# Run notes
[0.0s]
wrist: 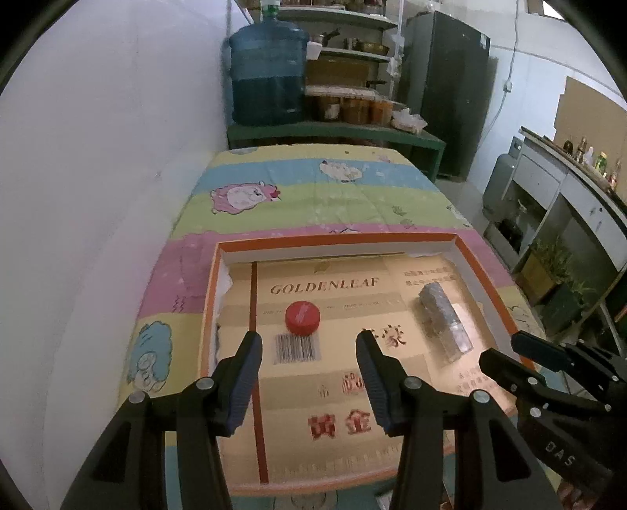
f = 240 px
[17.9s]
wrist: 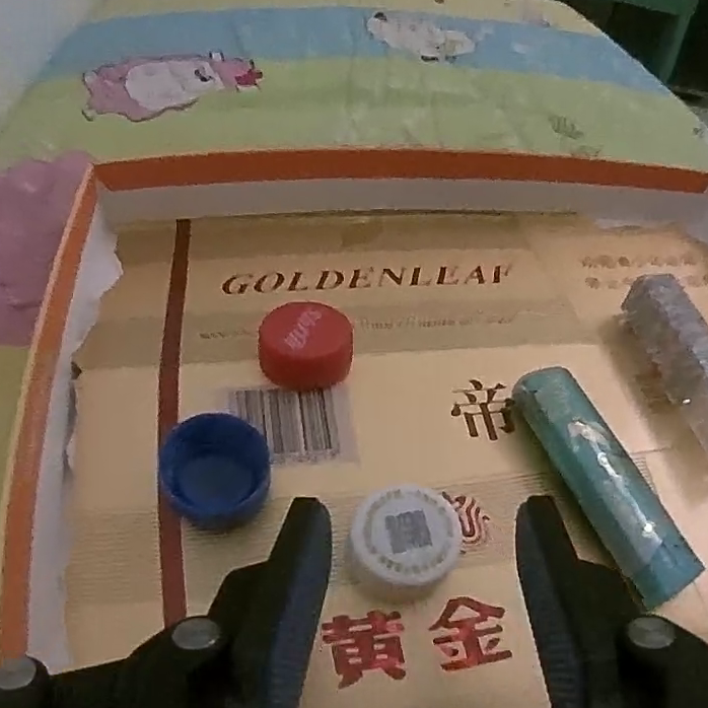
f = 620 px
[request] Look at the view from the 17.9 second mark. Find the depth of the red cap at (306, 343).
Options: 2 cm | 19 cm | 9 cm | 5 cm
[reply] 19 cm
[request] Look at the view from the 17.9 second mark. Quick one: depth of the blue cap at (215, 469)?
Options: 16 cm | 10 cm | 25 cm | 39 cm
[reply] 16 cm
